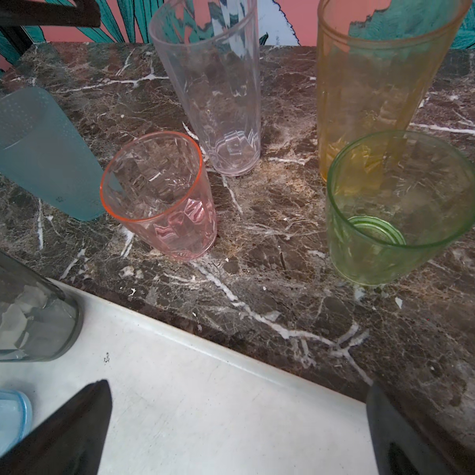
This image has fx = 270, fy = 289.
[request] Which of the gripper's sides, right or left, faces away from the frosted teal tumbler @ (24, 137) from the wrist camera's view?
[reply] right
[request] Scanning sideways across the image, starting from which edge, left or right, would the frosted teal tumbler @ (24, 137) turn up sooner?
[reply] left
